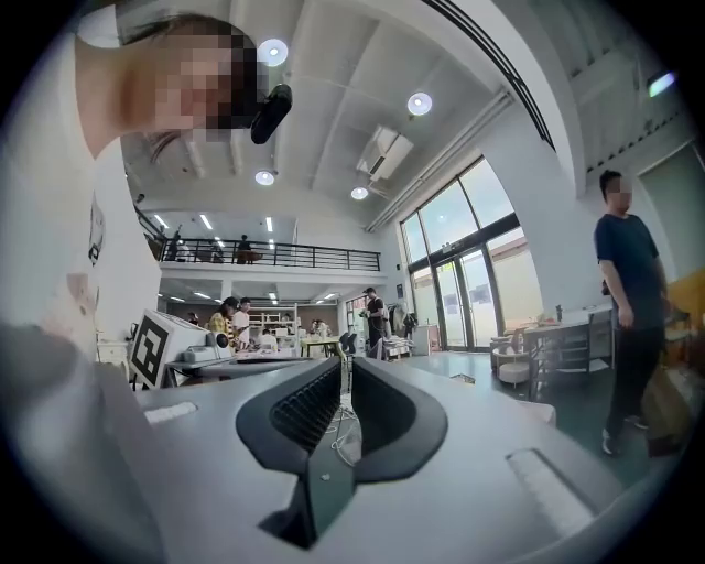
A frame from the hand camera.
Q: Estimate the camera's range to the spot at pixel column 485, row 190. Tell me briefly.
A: 2.87 metres or so.
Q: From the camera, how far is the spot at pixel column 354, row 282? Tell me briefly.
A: Close to 5.54 metres.
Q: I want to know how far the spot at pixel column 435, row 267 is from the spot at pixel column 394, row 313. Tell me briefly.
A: That's roughly 1.78 metres.
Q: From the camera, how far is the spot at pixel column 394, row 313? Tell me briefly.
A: Estimated at 4.78 metres.
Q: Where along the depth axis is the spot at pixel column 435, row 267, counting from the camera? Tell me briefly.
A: Its depth is about 4.34 metres.
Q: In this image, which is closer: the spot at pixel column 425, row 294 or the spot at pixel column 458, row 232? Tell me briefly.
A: The spot at pixel column 458, row 232, I think.
